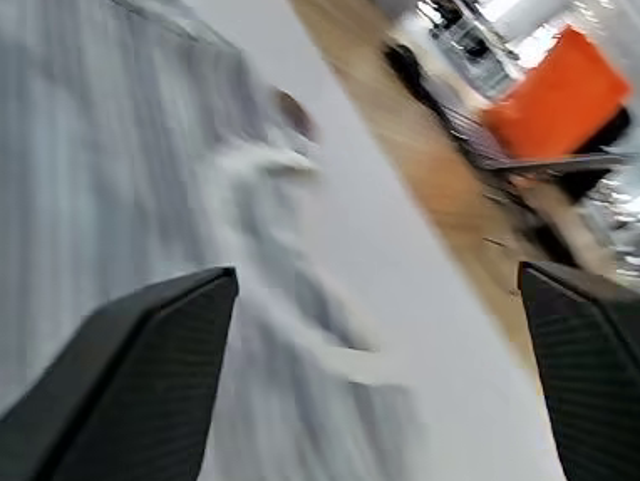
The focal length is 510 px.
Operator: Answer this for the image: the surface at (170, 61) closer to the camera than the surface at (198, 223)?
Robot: no
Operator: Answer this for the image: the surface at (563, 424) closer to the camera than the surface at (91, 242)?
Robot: yes
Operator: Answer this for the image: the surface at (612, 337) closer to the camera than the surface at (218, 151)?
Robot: yes
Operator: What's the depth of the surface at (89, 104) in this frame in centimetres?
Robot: 24.1cm
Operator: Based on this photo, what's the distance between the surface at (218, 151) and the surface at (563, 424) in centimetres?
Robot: 24.6cm
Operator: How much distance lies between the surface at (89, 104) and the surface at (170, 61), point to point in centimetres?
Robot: 8.7cm
